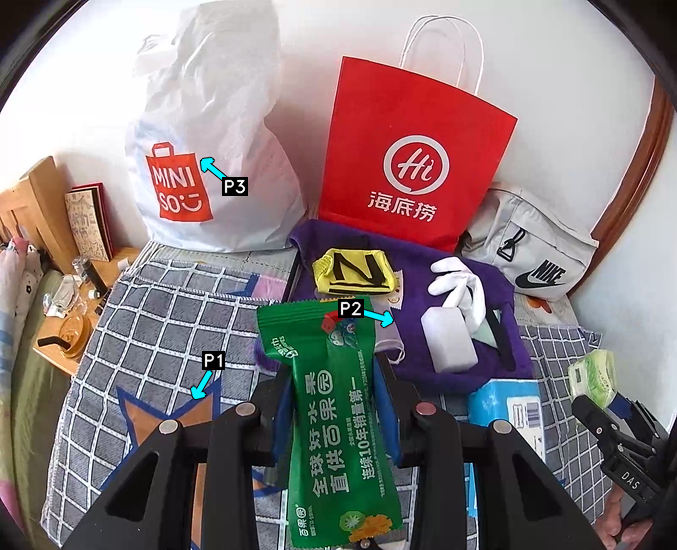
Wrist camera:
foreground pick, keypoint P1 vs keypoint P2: keypoint P1
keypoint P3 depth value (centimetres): 20.6
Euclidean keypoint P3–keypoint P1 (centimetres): 23.7
